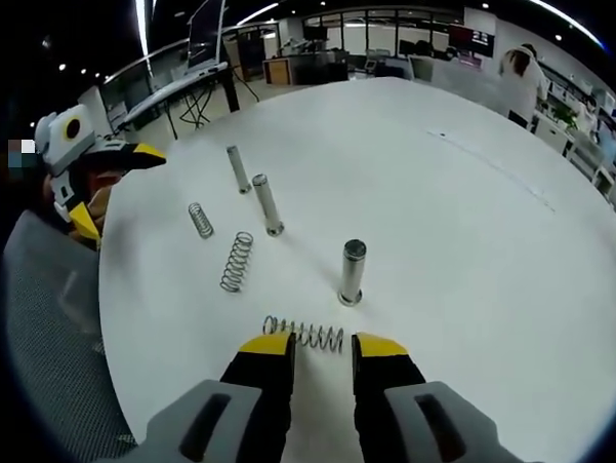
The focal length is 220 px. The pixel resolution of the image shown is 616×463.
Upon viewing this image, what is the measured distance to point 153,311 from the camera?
0.153 m

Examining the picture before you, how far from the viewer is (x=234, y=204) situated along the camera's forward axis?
0.769 feet

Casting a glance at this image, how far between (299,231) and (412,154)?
0.676 feet

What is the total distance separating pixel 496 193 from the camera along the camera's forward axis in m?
0.205

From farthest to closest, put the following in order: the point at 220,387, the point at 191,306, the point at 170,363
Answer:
the point at 191,306
the point at 170,363
the point at 220,387

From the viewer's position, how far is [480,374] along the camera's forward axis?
8.9 cm

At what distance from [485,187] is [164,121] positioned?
4.627 meters

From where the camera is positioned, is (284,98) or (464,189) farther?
(284,98)

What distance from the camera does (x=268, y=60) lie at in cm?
376.4

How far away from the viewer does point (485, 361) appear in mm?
94

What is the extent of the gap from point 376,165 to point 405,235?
0.379 feet

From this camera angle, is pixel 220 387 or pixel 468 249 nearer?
pixel 220 387

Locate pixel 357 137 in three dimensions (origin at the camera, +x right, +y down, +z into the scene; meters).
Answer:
(0.077, -0.151, 0.317)

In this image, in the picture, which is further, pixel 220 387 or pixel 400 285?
pixel 400 285

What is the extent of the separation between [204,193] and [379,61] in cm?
507.5

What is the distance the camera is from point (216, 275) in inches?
6.83

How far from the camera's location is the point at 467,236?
168mm

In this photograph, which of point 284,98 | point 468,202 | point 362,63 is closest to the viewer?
point 468,202

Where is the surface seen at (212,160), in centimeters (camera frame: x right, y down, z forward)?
(-15.9, -11.8, 32.3)

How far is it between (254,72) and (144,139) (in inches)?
140.19

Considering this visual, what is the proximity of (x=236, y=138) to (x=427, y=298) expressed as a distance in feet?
1.312

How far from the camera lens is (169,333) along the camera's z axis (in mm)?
139

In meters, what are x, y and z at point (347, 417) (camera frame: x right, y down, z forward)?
(0.022, 0.111, 0.093)
